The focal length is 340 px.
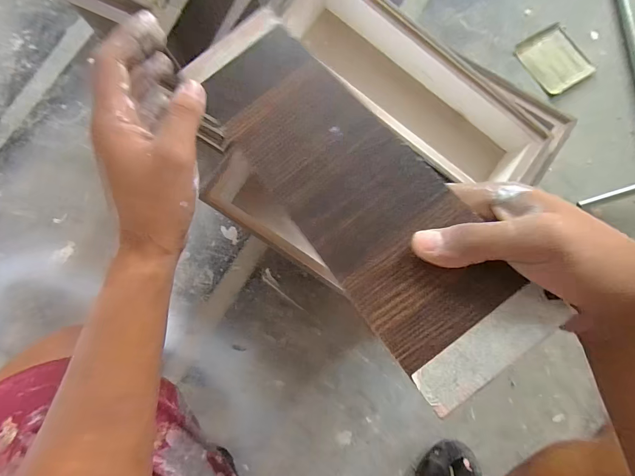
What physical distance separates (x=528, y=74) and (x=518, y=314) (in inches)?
26.65

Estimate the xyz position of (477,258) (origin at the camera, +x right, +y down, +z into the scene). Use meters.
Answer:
(0.084, 0.011, 0.174)

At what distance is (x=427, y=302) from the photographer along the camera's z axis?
186 millimetres

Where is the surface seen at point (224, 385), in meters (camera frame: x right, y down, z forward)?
(-0.155, 0.249, 0.565)

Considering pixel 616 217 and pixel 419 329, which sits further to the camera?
pixel 616 217

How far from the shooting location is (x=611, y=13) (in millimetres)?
687

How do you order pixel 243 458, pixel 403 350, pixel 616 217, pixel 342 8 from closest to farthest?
1. pixel 403 350
2. pixel 342 8
3. pixel 243 458
4. pixel 616 217

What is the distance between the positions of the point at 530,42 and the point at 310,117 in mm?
709

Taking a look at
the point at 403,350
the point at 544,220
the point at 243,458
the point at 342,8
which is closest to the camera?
the point at 544,220

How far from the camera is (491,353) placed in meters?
0.171

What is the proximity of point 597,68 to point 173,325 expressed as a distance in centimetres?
97.2

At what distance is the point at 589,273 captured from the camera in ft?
0.508

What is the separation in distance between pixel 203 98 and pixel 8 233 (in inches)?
25.25

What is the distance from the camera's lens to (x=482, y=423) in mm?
565

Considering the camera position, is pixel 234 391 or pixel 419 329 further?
pixel 234 391

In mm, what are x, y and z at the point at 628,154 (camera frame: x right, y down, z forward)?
(587, -158, 620)

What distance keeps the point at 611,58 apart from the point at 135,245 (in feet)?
3.040

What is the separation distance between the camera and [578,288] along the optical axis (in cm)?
16.3

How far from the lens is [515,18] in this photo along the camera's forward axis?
2.257 feet

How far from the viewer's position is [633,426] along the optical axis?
192mm

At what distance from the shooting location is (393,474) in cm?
54.5

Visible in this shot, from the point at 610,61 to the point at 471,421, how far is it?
29.99 inches

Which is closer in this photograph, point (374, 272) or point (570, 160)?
point (374, 272)
